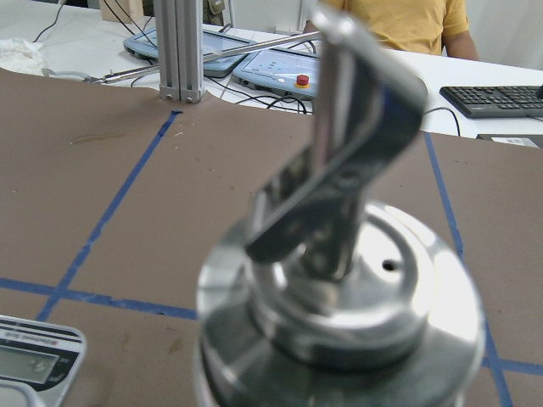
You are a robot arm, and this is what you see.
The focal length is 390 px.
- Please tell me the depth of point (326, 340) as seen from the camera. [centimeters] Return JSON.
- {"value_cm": 11.9}
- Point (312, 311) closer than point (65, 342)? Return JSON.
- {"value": true}
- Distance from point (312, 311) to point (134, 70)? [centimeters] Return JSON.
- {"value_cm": 88.1}
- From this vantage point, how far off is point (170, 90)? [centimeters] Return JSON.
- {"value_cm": 61.8}
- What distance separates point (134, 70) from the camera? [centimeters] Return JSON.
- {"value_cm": 87.7}
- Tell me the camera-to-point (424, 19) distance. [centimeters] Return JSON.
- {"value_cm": 135.1}
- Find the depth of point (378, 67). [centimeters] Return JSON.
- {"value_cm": 8.9}
